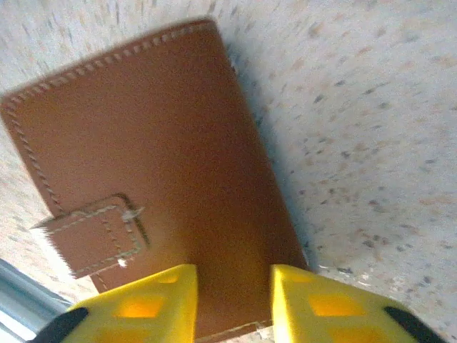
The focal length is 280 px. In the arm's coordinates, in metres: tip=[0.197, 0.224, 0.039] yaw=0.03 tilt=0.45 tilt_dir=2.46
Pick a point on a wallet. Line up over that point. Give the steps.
Wallet: at (140, 148)
Going straight down, the gripper lands at: (236, 274)
Error right in the image ~ -0.028 m
Error up in the image ~ 0.044 m
Image right, in the arm's axes = (cos(yaw), sin(yaw)) = (cos(0.03), sin(0.03)) = (1.000, 0.030)
Image up, in the arm's axes = (-sin(yaw), cos(yaw)) = (-0.030, 1.000)
Move = error right * image right + error up * image up = -0.028 * (1.000, 0.030) + 0.044 * (-0.030, 1.000) = (-0.029, 0.043) m
Target = tip + move = (0.197, 0.224) + (-0.029, 0.043) = (0.168, 0.267) m
Length of the move = sqrt((-0.029)**2 + 0.043**2) = 0.052 m
Lined up to begin with (within 0.02 m)? 0.052 >= 0.02, so no
